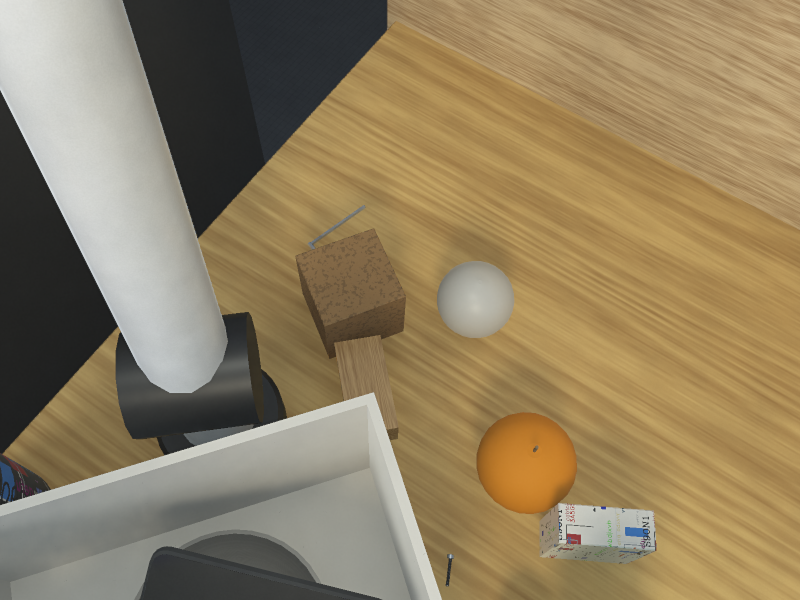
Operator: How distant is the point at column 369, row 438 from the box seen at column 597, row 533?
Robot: 174 millimetres
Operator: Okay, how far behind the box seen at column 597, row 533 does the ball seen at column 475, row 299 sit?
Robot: 90 millimetres
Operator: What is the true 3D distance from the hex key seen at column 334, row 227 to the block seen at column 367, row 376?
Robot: 166 millimetres
